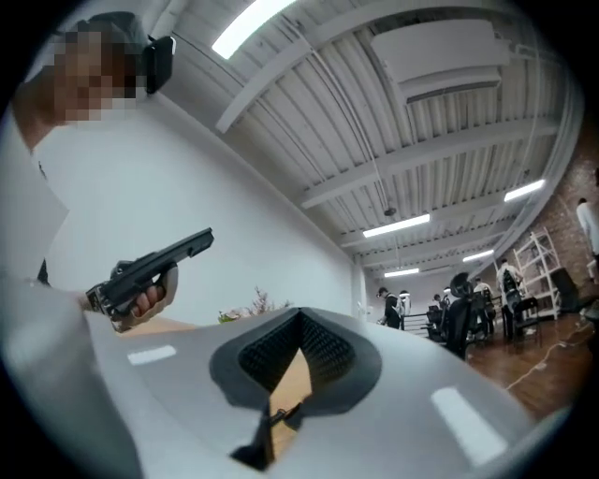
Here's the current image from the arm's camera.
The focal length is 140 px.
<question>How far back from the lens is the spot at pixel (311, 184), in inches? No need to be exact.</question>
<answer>That's 97in.</answer>
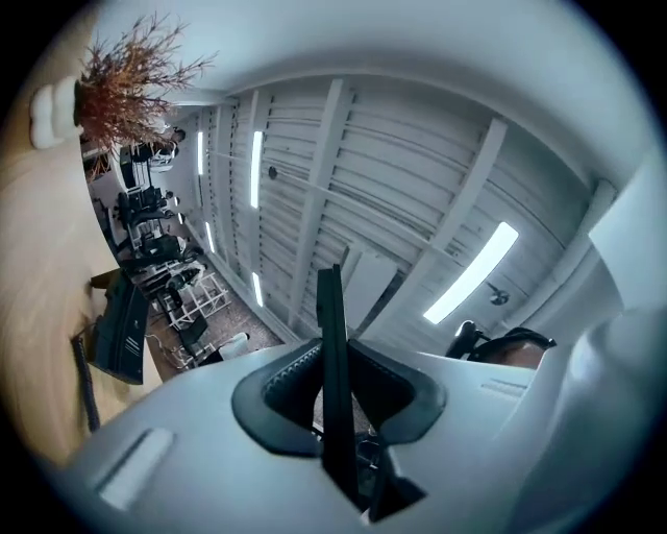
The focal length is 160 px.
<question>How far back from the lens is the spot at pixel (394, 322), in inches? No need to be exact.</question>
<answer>That's 99in.</answer>
